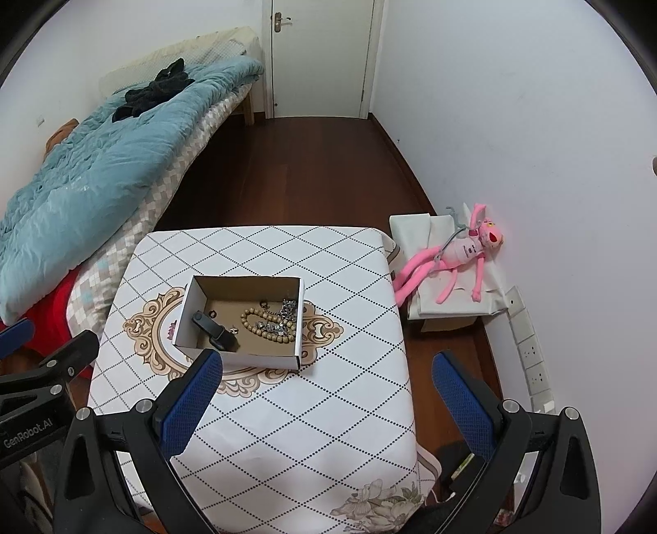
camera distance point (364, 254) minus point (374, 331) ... 3.6in.
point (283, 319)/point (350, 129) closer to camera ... Point (283, 319).
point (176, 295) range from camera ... 16.5in.
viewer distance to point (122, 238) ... 19.0in.
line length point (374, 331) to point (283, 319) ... 5.9in.
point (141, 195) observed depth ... 20.8in.
